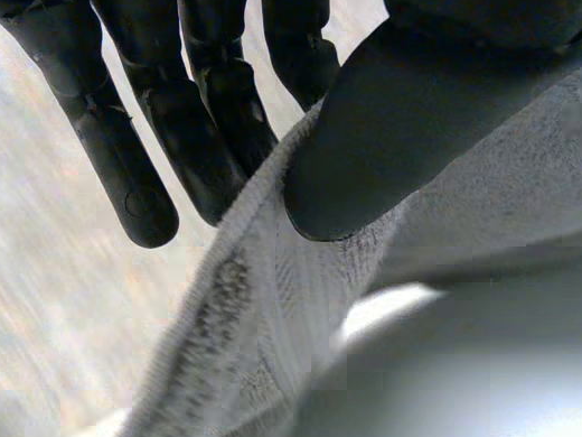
Input: Does the point at (36, 101) appear closer to the camera than the point at (293, 108) in this picture? Return a boolean.
Output: True
Input: Estimate how far from the lens the point at (87, 229) is. (Unit: metres) Digits only.
Output: 0.571
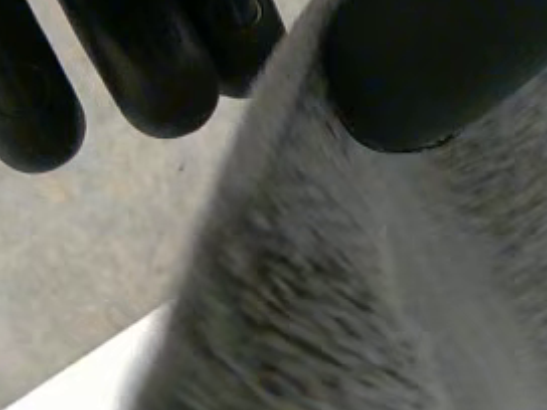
Input: Estimate how far from the lens the point at (103, 352) is. (Unit: metres) Digits only.
Output: 0.723
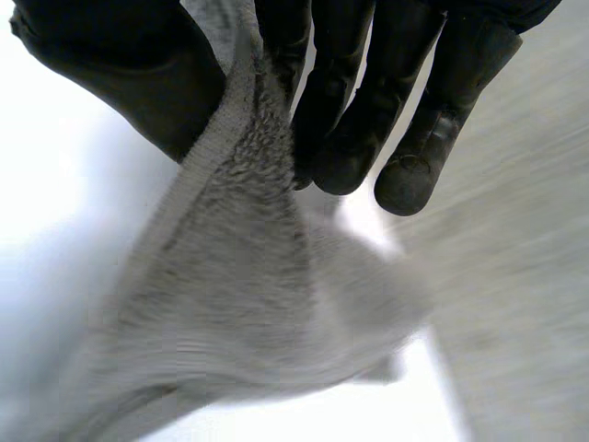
Input: Estimate how far from the lens the point at (509, 104) is. (Unit: metres) Digits only.
Output: 0.548
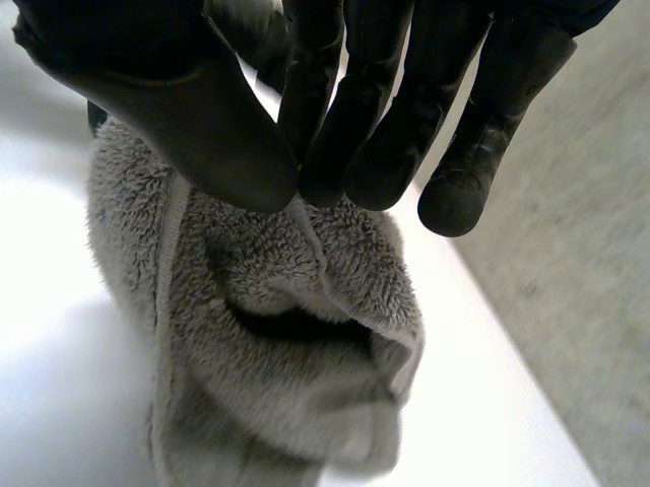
Input: Estimate how far from the lens the point at (572, 102) is. (Unit: metres) Digits only.
Output: 0.622
